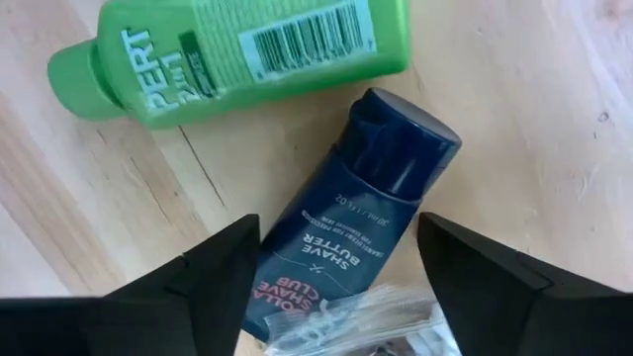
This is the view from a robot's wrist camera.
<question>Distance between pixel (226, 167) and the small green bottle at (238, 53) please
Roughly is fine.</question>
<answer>roughly 45 millimetres</answer>
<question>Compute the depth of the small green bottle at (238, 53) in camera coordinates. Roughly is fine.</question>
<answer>roughly 74 millimetres</answer>
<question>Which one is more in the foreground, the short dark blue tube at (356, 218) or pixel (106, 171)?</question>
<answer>the short dark blue tube at (356, 218)</answer>
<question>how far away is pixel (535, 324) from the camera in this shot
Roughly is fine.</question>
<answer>roughly 62 millimetres</answer>
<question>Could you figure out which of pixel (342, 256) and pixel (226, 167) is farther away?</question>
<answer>pixel (226, 167)</answer>
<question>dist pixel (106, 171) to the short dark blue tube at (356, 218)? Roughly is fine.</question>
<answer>roughly 93 millimetres</answer>
